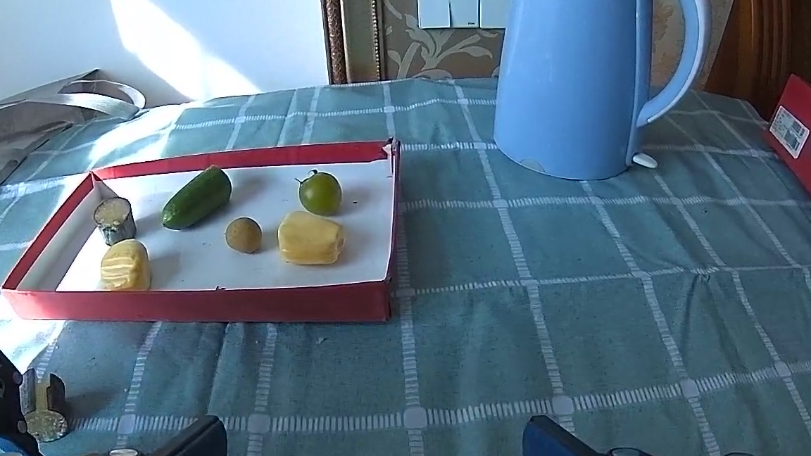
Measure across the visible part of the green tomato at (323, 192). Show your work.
Actual size ~ 3.5 cm
Endpoints: (298, 191), (341, 194)
Apparent size = sqrt((341 - 298)**2 + (194 - 191)**2) = 43 px
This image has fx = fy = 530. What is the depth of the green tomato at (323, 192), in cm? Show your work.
Depth = focal length * actual size / apparent size = 530 * 3.5 / 43 = 43.1 cm
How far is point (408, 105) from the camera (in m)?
0.593
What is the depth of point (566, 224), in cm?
41.6
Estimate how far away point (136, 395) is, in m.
0.312
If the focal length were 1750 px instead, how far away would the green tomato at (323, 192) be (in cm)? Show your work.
Depth = focal length * actual size / apparent size = 1750 * 3.5 / 43 = 142.4 cm
